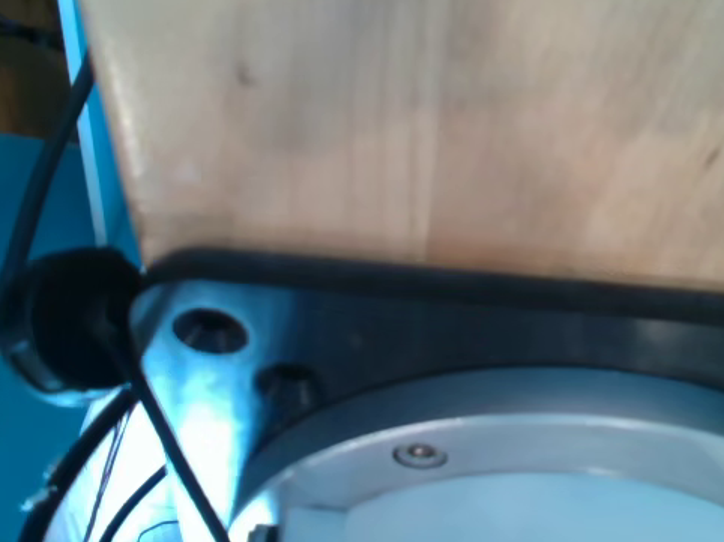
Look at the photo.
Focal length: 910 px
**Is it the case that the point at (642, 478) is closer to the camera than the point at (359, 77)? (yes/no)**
No

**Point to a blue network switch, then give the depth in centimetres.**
The camera can't see the blue network switch from here.

